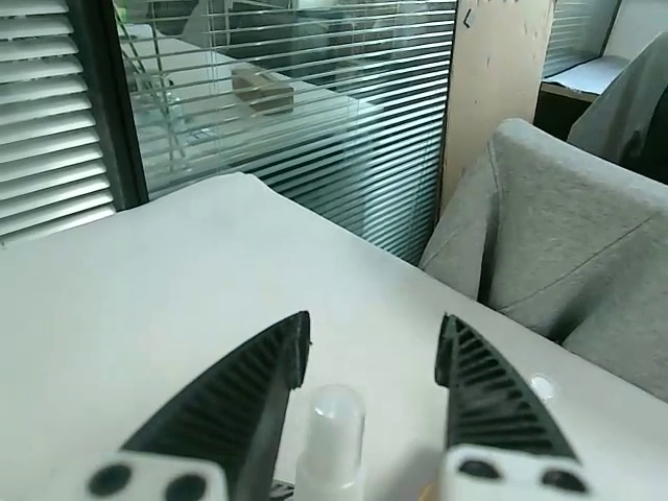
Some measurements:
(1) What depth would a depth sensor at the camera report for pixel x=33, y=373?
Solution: 42.4 centimetres
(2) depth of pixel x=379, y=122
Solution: 101.8 centimetres
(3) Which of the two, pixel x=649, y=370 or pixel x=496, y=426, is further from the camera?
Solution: pixel x=649, y=370
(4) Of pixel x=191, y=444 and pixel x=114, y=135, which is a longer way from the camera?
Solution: pixel x=114, y=135
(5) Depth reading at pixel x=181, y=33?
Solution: 63.6 centimetres
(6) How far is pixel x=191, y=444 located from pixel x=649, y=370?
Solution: 48.0 centimetres
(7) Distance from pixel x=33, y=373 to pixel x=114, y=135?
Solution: 31.6 centimetres
